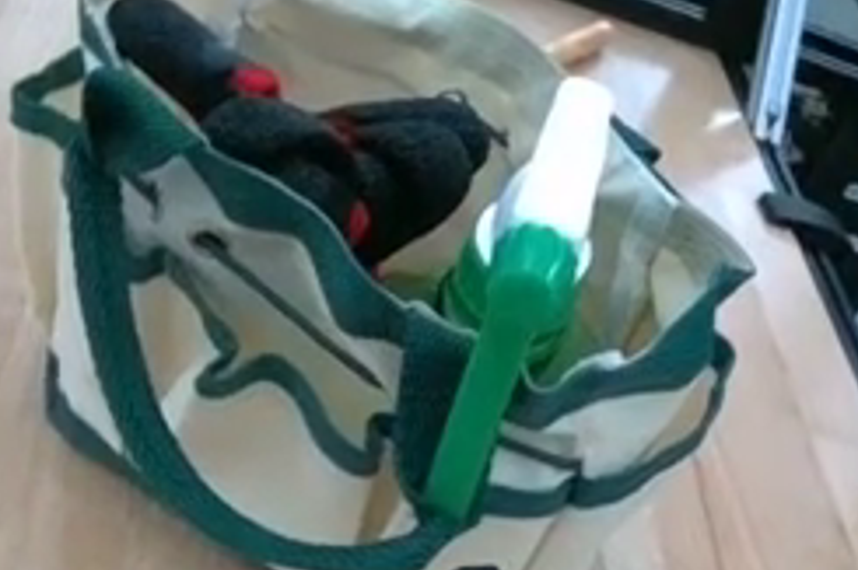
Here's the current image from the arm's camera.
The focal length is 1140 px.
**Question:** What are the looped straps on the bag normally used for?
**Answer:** Carrying the bag

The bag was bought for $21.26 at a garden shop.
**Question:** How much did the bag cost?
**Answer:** The bag cost $21.26.

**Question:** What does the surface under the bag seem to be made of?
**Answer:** It seems to be made of wood.

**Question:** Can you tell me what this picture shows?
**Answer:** A cream bag with dark green trim sits on a light wooden surface, holding a green and white item and some black and red fabric items.

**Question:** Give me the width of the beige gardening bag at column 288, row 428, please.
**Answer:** 19.3 cm

